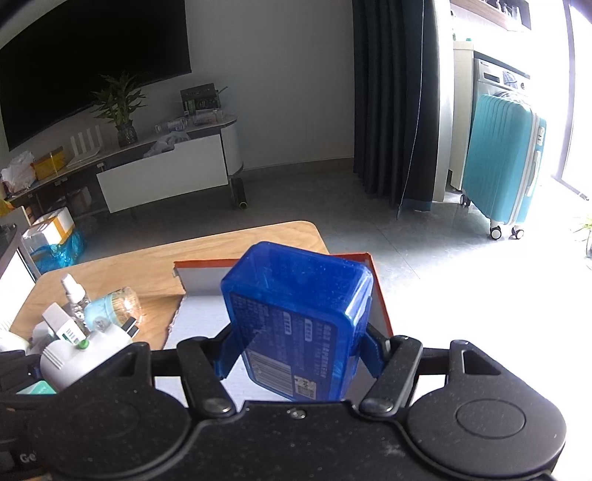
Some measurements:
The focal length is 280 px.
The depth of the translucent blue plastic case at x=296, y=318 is 0.091 m.
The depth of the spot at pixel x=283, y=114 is 1.382 m.
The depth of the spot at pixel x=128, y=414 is 0.046 m.
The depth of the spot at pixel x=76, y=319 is 0.268 m.
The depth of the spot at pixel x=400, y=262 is 0.943 m.
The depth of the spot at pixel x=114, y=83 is 0.875 m.
